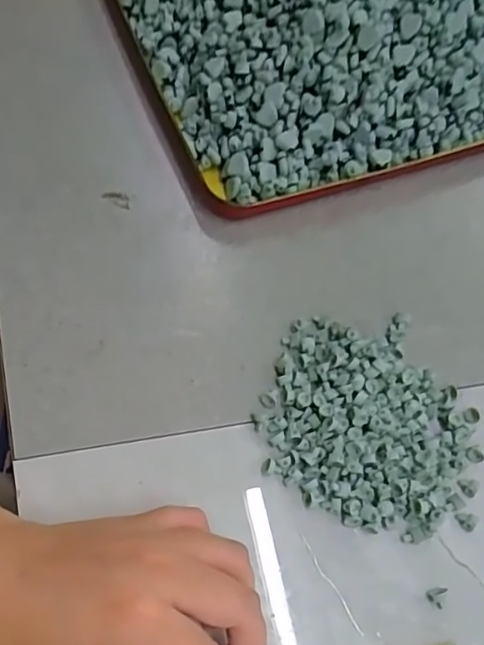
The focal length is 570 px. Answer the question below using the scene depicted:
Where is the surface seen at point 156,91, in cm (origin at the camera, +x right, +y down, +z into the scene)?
(-5.5, -12.9, 39.1)

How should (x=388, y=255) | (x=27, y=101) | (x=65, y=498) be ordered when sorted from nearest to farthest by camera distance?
(x=65, y=498) < (x=388, y=255) < (x=27, y=101)

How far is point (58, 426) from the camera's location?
0.277m

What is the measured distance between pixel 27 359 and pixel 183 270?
99 millimetres

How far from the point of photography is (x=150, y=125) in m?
0.385

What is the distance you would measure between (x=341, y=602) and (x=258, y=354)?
0.134 meters

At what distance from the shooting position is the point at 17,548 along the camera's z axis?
7.99 inches

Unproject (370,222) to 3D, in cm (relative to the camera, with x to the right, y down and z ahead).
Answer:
(7.0, -4.9, 36.8)

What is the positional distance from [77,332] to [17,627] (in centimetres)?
16.8

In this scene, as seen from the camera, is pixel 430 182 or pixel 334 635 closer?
pixel 334 635

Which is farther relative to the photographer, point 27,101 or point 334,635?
point 27,101

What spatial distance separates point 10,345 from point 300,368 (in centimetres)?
15.2

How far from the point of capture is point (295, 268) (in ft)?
1.135

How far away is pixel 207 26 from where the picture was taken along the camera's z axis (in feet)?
1.303

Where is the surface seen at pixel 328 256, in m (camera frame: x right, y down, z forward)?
(0.046, -0.030, 0.351)

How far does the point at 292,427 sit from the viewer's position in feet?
0.949

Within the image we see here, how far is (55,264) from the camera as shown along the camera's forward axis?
0.328m

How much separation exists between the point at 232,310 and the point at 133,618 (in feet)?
0.611

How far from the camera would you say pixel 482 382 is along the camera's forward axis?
323mm

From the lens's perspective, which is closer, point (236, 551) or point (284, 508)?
point (236, 551)

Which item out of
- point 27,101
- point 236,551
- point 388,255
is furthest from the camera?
point 27,101

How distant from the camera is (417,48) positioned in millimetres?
392

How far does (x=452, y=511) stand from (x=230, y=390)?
0.411 ft
